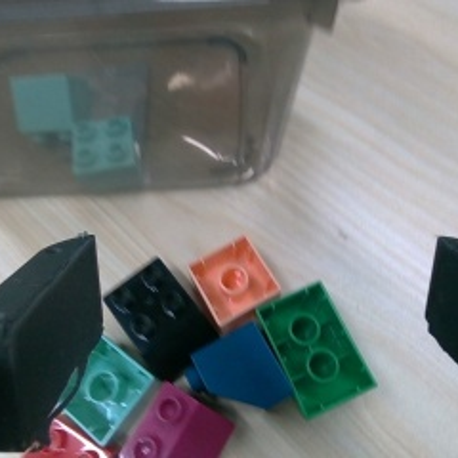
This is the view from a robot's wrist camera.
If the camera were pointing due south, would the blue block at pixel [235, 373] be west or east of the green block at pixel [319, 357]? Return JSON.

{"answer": "east"}

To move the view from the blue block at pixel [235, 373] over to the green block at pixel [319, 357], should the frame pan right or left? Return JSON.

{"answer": "right"}

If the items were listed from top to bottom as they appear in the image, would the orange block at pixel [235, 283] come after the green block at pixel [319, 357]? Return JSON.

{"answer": "no"}

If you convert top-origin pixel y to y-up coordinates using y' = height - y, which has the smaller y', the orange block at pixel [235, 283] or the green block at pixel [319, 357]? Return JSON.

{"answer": "the green block"}

